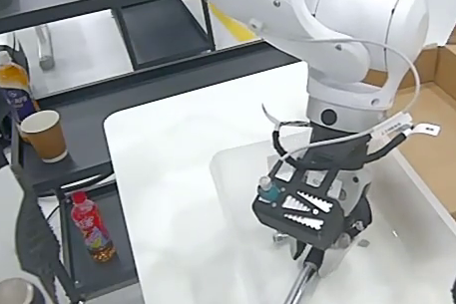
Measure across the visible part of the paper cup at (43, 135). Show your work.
Physical span ≈ 11.9 cm
Edge pixels: (36, 112), (52, 162)
Span in pixels = √((52 − 36)² + (162 − 112)²) = 52 px
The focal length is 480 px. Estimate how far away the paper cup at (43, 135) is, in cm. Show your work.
Distance from the camera = focal length × physical span ÷ span in pixels = 480 × 11.9 ÷ 52 = 109.8 cm
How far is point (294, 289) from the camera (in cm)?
46.4
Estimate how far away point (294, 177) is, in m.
0.384
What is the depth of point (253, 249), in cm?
51.0
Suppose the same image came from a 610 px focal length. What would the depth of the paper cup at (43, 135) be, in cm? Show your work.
Distance from the camera = focal length × physical span ÷ span in pixels = 610 × 11.9 ÷ 52 = 139.6 cm
